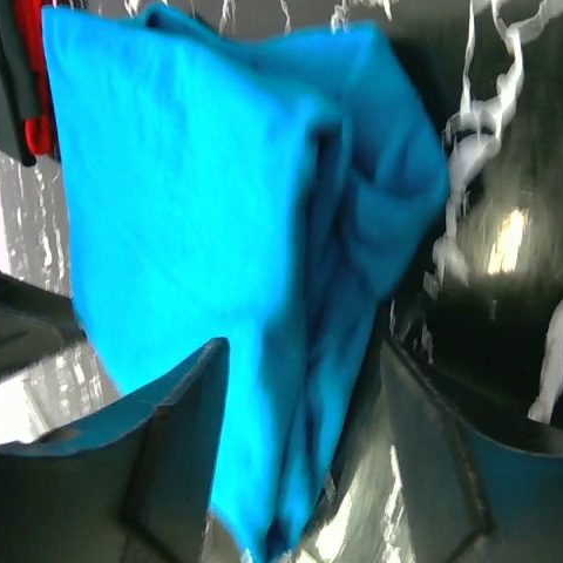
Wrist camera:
Depth-wise, along the approach, the blue cloth located at [256, 187] lies in front of the fingers by 3.8 cm.
The left/right gap between the gripper fingers and the blue cloth located at [256, 187] measures 1.5 cm left.
